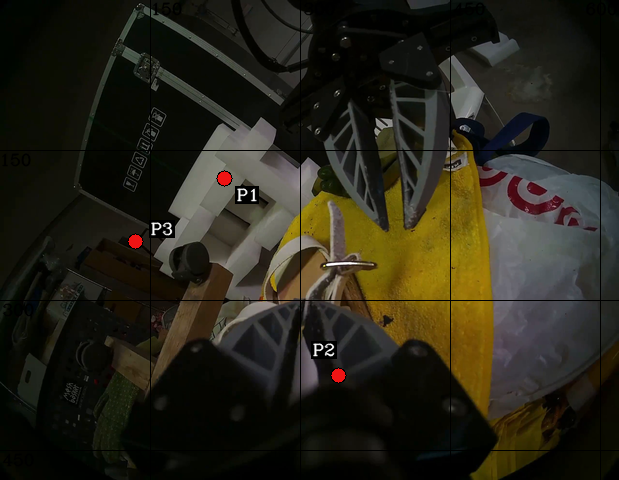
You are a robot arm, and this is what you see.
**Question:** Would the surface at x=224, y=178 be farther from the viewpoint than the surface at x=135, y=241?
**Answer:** no

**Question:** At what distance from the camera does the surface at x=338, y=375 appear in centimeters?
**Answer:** approximately 6.8 cm

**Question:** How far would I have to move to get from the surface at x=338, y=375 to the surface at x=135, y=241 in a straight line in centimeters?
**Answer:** approximately 341.7 cm

